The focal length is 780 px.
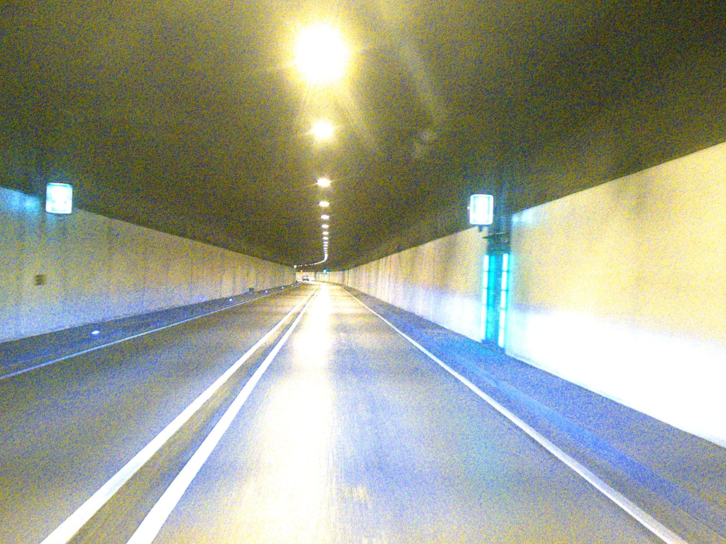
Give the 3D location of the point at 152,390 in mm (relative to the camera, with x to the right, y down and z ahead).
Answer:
(-2760, 1482, 10225)

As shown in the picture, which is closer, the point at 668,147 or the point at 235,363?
the point at 668,147

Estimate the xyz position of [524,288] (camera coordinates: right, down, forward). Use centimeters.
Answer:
(292, 28, 1425)

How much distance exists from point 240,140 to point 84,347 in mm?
9911

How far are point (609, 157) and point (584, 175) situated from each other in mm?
1020

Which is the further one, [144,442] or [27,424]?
[27,424]

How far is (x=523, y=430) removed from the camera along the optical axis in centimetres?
833

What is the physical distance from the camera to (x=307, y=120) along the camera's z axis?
17.6 metres

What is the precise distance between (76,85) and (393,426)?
33.5 feet

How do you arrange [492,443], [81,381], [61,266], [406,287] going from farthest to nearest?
[406,287]
[61,266]
[81,381]
[492,443]

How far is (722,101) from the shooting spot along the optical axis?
7.34 metres

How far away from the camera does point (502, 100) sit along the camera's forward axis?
15.1 m

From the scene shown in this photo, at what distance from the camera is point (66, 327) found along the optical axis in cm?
1803

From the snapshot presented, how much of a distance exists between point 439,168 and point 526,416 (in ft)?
57.0

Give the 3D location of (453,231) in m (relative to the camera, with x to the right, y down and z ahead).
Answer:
(2.64, -1.14, 22.85)

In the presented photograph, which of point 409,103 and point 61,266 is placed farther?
point 61,266

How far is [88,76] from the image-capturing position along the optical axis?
14.3 meters

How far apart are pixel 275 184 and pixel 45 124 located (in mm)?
14258

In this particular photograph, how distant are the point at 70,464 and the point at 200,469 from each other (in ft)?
3.40

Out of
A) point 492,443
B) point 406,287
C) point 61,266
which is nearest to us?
point 492,443

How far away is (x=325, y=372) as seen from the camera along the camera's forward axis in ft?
42.4

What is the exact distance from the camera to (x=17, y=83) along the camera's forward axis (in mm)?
14328

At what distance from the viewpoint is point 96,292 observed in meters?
20.3
